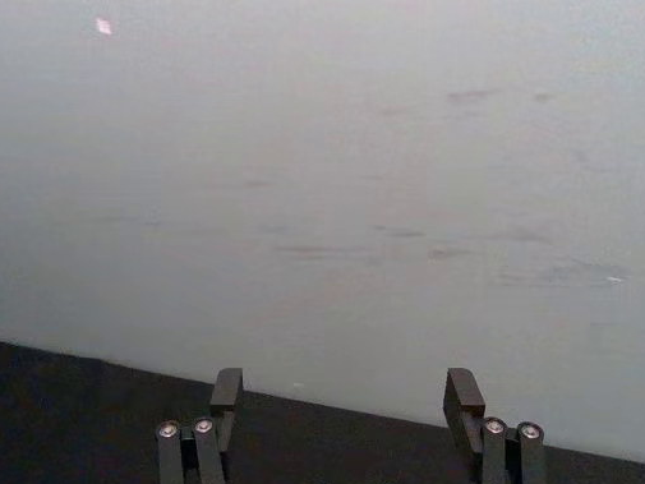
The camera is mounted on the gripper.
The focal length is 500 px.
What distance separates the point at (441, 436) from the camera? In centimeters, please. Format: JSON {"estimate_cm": 43.5}
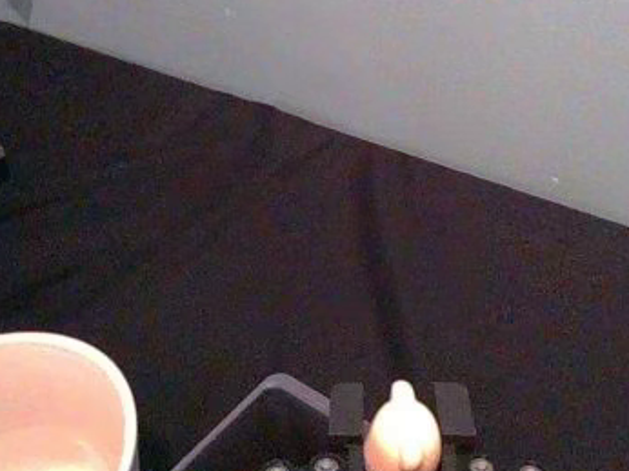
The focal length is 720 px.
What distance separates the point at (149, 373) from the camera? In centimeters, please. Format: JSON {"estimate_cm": 38.4}
